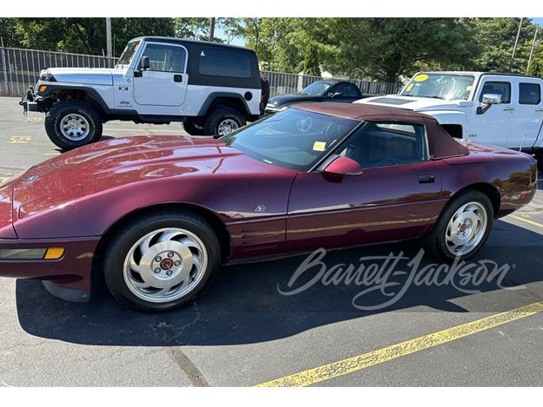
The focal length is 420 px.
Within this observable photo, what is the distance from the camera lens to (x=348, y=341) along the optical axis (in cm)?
275

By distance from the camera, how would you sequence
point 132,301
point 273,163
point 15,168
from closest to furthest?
point 132,301, point 273,163, point 15,168

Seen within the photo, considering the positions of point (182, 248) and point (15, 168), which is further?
point (15, 168)

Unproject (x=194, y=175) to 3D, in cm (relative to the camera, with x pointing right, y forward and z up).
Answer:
(-53, 285, 19)

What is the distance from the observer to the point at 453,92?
8035mm

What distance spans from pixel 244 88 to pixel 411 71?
19.4 meters

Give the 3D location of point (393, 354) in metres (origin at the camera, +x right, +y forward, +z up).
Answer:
(0.77, 2.65, -0.95)

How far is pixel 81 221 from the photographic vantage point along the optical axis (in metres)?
2.49

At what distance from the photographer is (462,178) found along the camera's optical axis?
3.85 meters

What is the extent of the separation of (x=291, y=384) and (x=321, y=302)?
3.13 ft

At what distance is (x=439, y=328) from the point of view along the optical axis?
2979mm

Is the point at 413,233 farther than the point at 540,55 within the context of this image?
No

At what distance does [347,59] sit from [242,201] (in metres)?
22.1

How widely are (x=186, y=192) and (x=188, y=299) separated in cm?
77

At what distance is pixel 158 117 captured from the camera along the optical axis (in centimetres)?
839

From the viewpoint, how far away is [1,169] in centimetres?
601

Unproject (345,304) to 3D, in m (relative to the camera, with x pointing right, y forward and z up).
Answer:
(0.56, 3.20, -0.77)

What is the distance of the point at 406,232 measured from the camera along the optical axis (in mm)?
3696

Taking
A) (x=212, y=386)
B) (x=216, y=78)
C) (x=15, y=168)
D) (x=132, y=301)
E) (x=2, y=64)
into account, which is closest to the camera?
(x=212, y=386)

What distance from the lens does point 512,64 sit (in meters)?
35.9

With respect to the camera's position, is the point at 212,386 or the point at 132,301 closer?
the point at 212,386

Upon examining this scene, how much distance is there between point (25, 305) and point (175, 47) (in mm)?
6563

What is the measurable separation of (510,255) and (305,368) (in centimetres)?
304
